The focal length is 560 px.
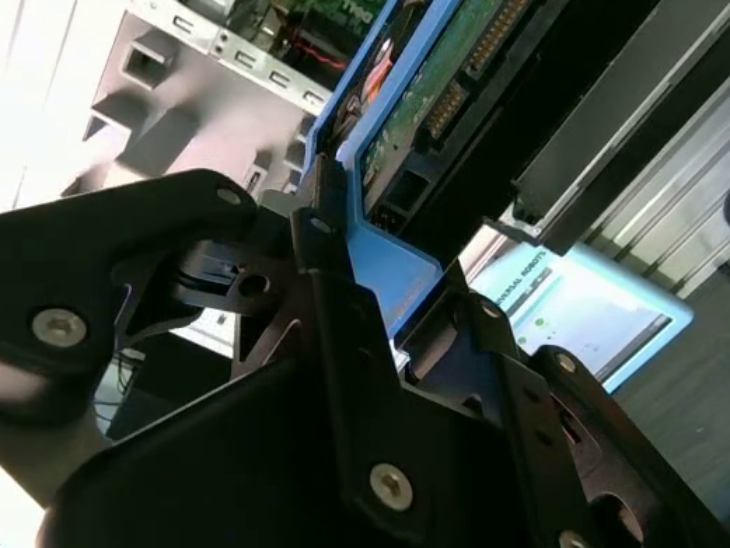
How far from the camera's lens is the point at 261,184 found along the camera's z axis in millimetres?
515

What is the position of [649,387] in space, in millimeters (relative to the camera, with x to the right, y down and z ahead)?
(904, 361, 1820)

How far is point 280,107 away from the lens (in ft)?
1.577

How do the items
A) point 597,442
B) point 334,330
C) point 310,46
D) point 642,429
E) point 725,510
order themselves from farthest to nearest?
point 725,510
point 642,429
point 310,46
point 597,442
point 334,330

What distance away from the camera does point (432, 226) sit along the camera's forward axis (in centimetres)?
14.1

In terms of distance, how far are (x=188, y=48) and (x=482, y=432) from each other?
0.452 meters

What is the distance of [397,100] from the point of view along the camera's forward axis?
155 millimetres

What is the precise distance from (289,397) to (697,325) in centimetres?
188.9

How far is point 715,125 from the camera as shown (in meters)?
0.507

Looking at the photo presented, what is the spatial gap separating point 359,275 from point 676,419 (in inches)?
82.67

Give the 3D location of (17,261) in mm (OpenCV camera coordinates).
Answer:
(-47, -2, 72)

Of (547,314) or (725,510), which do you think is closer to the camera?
(547,314)

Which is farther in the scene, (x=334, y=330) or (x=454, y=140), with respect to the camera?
(x=454, y=140)

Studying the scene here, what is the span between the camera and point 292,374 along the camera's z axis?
0.278 feet

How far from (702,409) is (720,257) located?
1562mm

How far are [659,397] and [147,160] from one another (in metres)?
1.888

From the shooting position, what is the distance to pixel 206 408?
7.2cm

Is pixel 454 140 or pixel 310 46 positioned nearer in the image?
pixel 454 140

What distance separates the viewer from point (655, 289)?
22.35 inches

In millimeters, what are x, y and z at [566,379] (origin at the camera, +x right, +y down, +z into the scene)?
(43, 22, 120)

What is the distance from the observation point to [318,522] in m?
0.066

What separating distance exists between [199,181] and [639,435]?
10.2cm

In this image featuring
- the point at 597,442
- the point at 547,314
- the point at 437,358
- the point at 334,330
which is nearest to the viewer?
the point at 334,330
